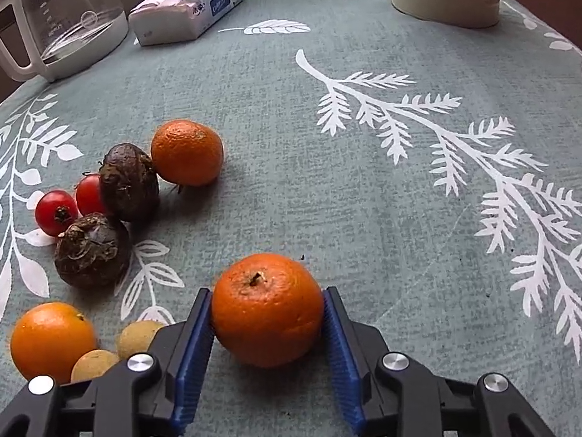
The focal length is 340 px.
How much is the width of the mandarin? 3.8 cm
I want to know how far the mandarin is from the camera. 10.3 cm
